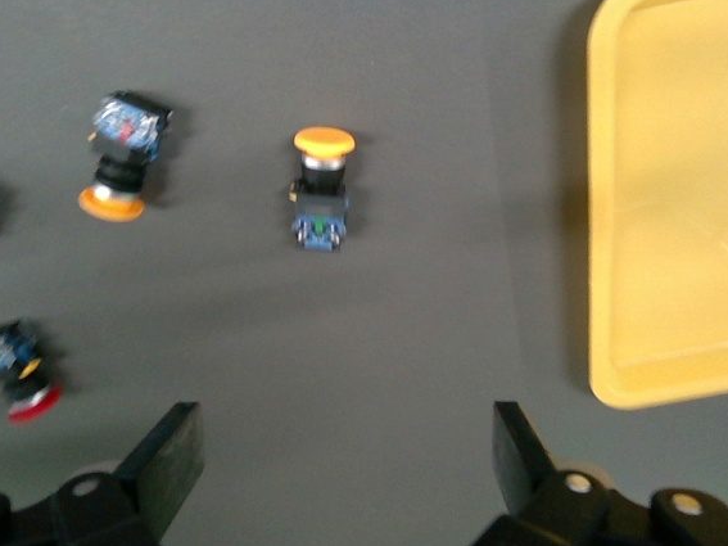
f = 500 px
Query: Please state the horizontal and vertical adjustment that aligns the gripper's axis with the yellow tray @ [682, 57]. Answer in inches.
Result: 8.4 inches right; 6.4 inches up
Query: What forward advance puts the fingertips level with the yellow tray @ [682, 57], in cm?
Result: 17.1 centimeters
